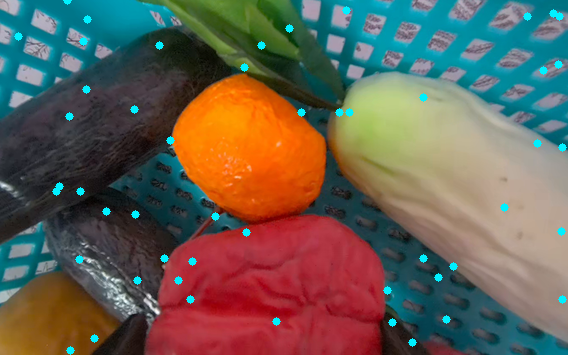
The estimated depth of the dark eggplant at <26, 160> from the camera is 8.7 centimetres.
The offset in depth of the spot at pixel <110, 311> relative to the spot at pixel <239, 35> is 3.3 centimetres.
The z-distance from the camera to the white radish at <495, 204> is 9.0 centimetres.
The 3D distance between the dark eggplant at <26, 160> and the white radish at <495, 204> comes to 14.8 centimetres.
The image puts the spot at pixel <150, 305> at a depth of 11.4 centimetres.
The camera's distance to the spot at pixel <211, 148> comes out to 8.8 centimetres.
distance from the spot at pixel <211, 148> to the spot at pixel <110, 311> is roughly 8.6 centimetres
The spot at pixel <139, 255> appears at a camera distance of 11.6 centimetres.
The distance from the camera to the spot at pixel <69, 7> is 11.1 centimetres.
